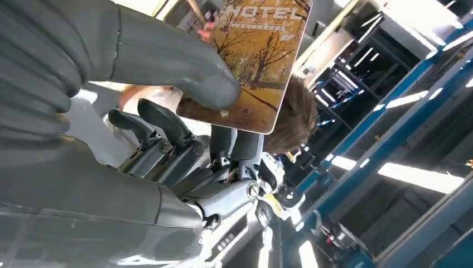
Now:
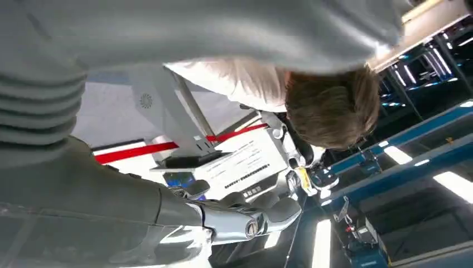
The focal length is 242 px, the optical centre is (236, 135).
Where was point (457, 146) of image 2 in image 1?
[384, 140]
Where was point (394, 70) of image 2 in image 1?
[315, 94]
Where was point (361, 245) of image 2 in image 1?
[344, 251]
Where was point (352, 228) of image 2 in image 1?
[331, 237]
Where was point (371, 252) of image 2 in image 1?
[355, 254]
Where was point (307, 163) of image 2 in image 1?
[273, 188]
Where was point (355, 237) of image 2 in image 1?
[337, 246]
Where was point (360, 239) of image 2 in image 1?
[341, 246]
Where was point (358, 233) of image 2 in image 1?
[339, 240]
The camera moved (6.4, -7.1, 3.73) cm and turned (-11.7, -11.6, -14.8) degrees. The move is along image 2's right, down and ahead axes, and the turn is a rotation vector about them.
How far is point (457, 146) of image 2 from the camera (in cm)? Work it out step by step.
In image 1: (384, 140)
Lens distortion: small
Without the rotation = (384, 140) rotated by (11.7, 11.6, 14.8) degrees = (461, 139)
Disparity in y = 139 - 146 = -7 px, too small to triangulate
Estimated depth: about 293.7 cm
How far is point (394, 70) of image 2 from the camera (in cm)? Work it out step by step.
In image 1: (315, 94)
Lens distortion: small
Without the rotation = (315, 94) rotated by (11.7, 11.6, 14.8) degrees = (396, 67)
Disparity in y = 67 - 70 = -3 px, too small to triangulate
Estimated depth: about 529.7 cm
